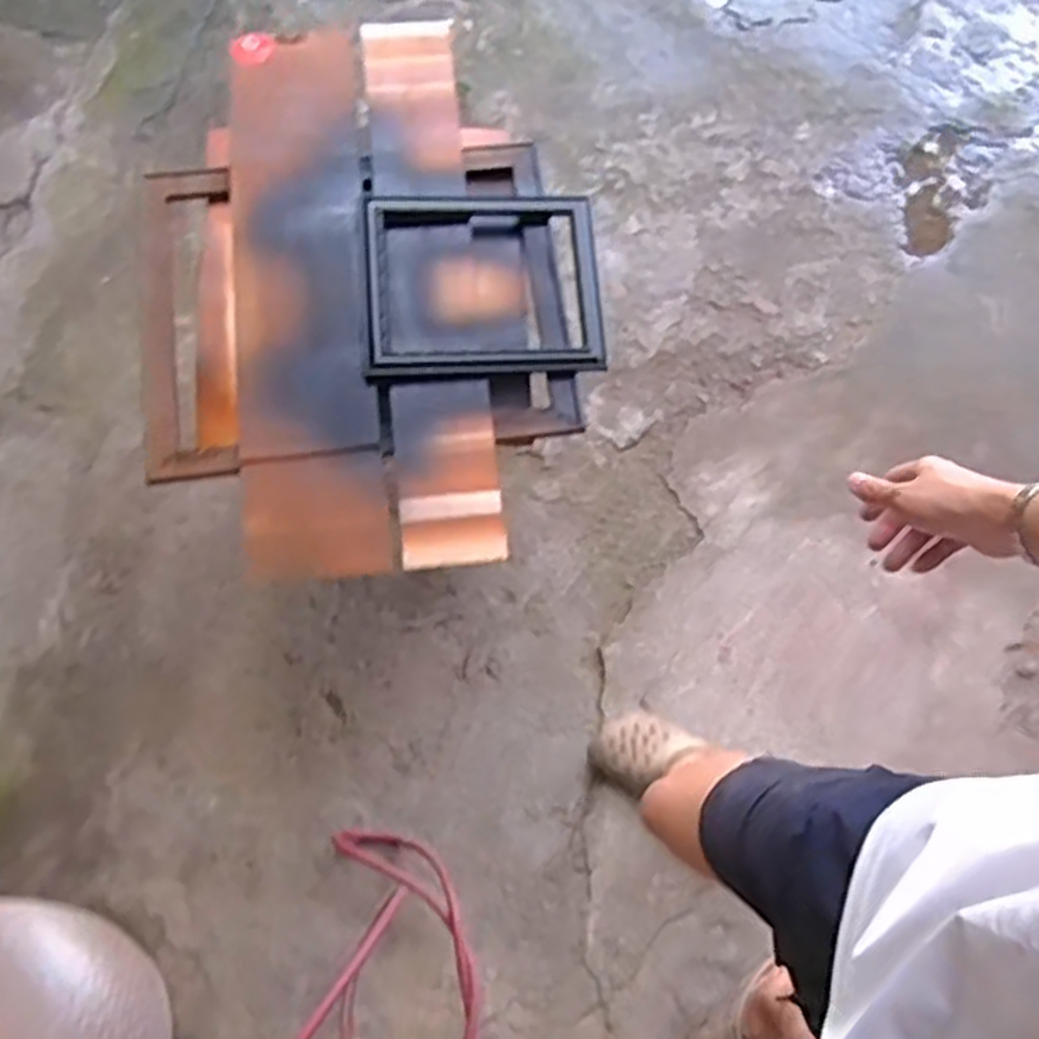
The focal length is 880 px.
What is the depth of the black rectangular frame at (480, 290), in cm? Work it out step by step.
Edge pixels: (365, 287), (599, 287)
True size ≈ 28.2 cm
Apparent size = 599 - 365 = 234 px
Depth = focal length × true size / apparent size = 880 × 28.2 / 234 = 106.1 cm
